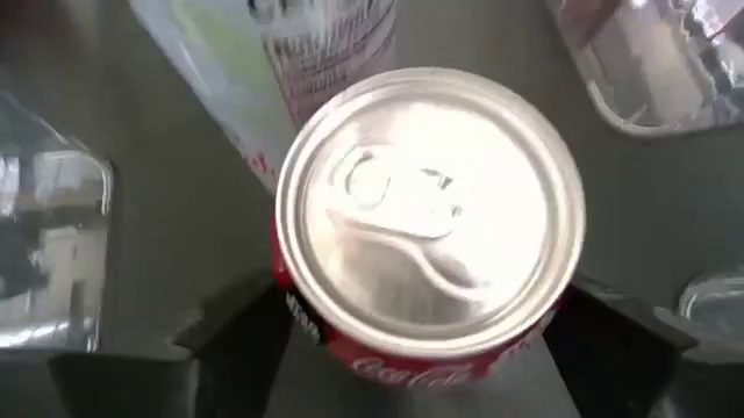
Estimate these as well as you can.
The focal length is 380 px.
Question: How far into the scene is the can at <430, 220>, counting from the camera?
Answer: As far as I can tell, the can at <430, 220> is 6.9 centimetres from the camera.

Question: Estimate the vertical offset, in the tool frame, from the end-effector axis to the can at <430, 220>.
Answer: In the end effector frame, the vertical misalignment between the approach axis and the can at <430, 220> is 3.0 centimetres up.

